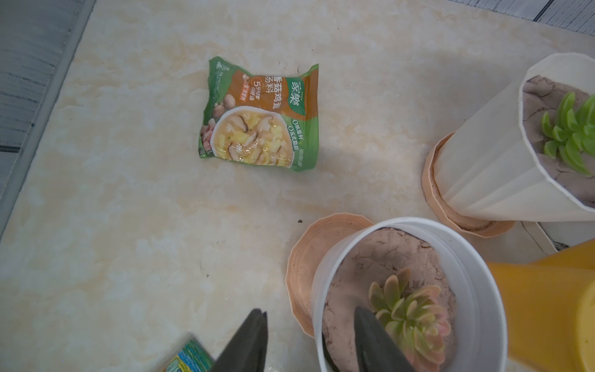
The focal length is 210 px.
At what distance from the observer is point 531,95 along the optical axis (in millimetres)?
193

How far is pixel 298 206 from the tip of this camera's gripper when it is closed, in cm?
16.8

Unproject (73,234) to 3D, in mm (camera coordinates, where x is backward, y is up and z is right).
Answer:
(-227, -38, -252)

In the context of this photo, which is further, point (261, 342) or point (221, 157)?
point (221, 157)

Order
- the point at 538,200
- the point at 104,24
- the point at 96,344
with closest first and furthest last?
the point at 538,200, the point at 96,344, the point at 104,24

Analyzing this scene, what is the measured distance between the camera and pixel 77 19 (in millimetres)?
285

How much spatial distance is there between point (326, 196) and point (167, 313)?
0.702 feet

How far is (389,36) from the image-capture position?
32.9 cm

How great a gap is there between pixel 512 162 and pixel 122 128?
0.40 meters

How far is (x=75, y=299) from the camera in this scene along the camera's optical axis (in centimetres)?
21.5

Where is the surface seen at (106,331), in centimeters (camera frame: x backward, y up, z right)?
(-21.2, -12.8, -20.3)

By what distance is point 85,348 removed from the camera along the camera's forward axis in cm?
20.7

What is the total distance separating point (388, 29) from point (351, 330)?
1.320ft

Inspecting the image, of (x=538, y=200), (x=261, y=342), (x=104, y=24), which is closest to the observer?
(x=261, y=342)

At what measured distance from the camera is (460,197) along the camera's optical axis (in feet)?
0.75

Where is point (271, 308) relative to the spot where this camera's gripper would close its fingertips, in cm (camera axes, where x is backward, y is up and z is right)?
(-13.7, -6.6, -3.7)

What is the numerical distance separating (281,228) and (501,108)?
23.5 cm

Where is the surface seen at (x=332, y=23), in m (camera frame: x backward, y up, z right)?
(-0.322, 0.251, 0.044)

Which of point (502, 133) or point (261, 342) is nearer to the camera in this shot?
point (261, 342)

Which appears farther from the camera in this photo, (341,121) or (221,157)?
(341,121)

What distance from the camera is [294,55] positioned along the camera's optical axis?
303 mm

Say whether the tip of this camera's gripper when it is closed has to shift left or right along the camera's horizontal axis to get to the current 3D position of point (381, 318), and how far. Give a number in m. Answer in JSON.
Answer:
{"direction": "right", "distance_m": 0.036}

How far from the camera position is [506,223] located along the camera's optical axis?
26.4 centimetres

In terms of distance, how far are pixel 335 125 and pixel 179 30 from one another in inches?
9.98

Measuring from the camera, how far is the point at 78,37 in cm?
27.9

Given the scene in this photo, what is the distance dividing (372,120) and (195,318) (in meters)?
0.32

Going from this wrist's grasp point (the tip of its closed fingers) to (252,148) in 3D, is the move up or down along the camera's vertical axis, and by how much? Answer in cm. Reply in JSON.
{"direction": "up", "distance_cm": 10.5}
